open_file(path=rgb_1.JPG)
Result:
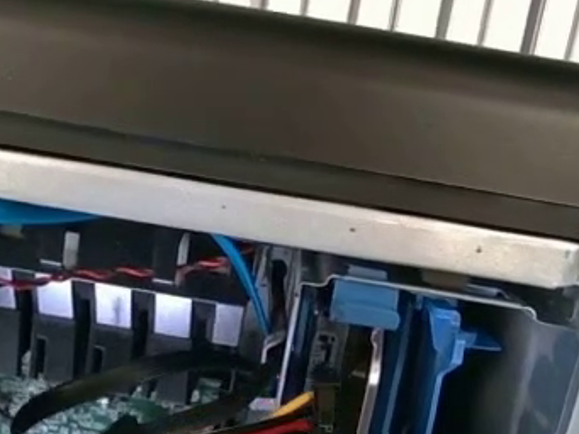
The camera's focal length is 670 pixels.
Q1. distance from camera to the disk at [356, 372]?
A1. Around 0.172 m

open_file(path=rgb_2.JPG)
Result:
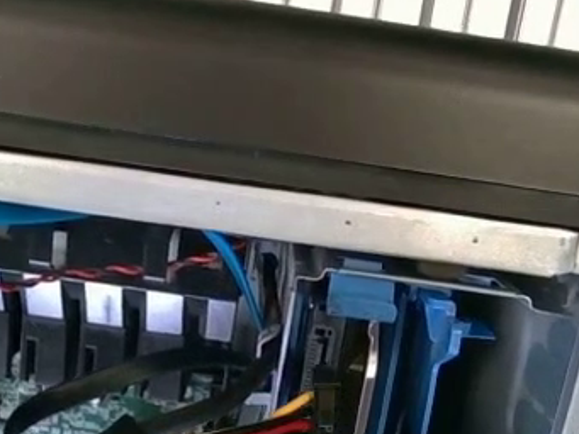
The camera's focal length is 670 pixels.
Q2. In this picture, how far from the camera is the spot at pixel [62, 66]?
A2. Around 0.140 m

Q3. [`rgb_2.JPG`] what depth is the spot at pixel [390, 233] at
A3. Around 0.147 m

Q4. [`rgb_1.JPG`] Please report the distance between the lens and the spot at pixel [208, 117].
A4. Around 0.144 m

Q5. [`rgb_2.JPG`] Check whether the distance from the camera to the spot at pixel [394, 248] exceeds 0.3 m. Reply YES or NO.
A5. NO

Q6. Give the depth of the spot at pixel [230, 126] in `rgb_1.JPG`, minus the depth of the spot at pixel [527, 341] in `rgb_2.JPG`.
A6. -0.052 m

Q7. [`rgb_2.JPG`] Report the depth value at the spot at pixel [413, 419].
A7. Around 0.203 m

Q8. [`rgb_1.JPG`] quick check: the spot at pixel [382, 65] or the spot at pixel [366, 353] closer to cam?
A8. The spot at pixel [382, 65]

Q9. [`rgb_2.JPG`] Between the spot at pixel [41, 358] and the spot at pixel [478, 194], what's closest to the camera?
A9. The spot at pixel [478, 194]

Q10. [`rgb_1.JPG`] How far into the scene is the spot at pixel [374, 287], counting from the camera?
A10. Around 0.165 m

